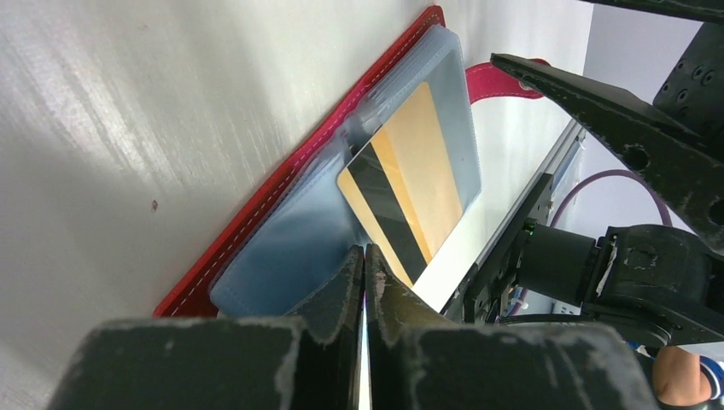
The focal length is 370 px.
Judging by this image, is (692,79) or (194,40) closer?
(194,40)

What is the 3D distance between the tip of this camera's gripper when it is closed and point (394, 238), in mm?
14

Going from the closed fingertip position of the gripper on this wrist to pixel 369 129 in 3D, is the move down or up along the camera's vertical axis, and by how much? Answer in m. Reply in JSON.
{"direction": "up", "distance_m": 0.045}

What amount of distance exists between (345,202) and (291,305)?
38 mm

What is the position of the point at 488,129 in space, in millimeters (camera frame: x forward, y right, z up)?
(244, 80, 51)

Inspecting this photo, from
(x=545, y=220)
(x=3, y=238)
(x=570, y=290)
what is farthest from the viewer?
(x=545, y=220)

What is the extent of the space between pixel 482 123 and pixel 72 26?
0.21m

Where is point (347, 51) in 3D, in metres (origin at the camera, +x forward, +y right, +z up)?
(0.126, -0.007, 0.053)

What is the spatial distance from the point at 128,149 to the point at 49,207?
18mm

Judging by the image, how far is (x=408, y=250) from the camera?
163 mm

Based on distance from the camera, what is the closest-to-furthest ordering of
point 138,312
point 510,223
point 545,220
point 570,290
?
1. point 138,312
2. point 570,290
3. point 510,223
4. point 545,220

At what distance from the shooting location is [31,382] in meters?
0.08

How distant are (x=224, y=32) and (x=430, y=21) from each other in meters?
0.10

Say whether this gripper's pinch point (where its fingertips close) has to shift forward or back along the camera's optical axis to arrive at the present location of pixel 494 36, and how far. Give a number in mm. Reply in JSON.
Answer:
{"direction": "forward", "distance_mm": 68}

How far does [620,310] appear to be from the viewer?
0.887ft

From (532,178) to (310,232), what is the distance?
310 mm

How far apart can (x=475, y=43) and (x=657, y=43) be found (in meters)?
0.38

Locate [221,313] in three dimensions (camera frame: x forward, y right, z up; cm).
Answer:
(10.6, -4.2, -3.1)

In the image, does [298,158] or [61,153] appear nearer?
[61,153]

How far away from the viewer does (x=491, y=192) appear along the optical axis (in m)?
0.28

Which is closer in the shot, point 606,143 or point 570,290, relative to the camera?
point 606,143

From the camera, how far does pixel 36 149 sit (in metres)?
0.07

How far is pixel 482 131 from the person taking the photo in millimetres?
237

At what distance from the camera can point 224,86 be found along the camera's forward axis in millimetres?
95

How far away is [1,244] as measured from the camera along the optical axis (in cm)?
6.8

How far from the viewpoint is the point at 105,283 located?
0.274ft

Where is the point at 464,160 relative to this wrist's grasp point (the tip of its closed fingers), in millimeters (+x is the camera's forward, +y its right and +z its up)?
(30, 49, 41)
